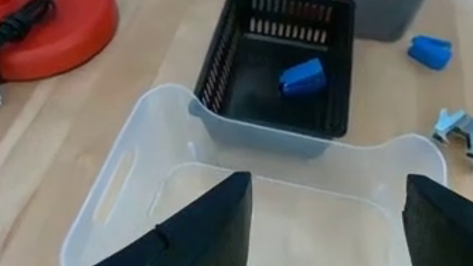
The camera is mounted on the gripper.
Q: Where would the grey stapler remover land, bottom or top, once the image is given a quarter-turn clockwise?
A: bottom
Q: Turn this photo upside down. Is the grey stapler remover then to the right or left of the gripper?
A: left
